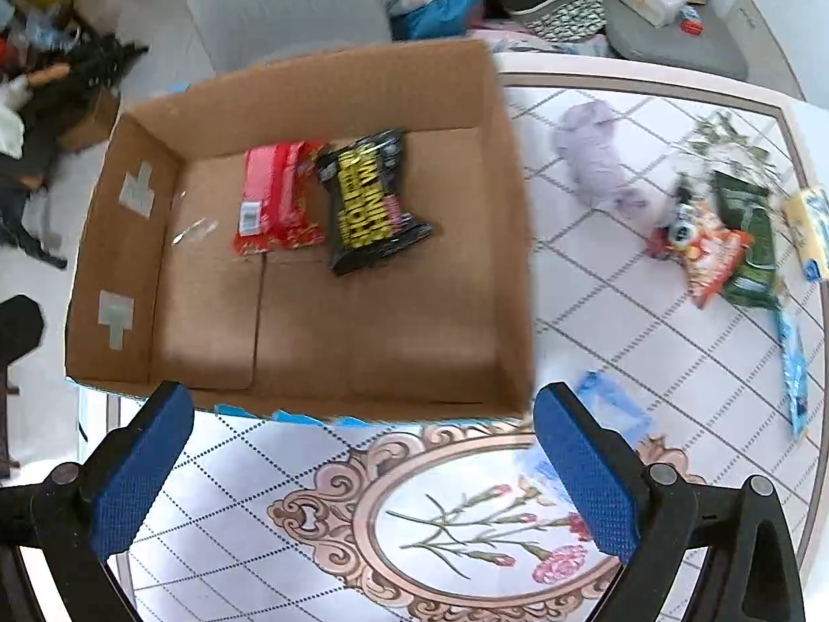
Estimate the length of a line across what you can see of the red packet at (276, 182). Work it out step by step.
Physical size ≈ 9.4 cm
Endpoints: (276, 144), (277, 249)
Size in the image = √((277 − 276)² + (249 − 144)²) = 105 px
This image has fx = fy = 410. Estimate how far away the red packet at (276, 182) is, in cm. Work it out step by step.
Depth = focal length × physical size ÷ size in the image = 410 × 9.4 ÷ 105 = 36.7 cm
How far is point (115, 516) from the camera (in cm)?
6.3
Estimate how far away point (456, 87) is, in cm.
30.4
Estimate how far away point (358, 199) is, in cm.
33.2
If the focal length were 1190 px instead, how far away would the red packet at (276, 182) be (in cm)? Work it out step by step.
Depth = focal length × physical size ÷ size in the image = 1190 × 9.4 ÷ 105 = 106.5 cm
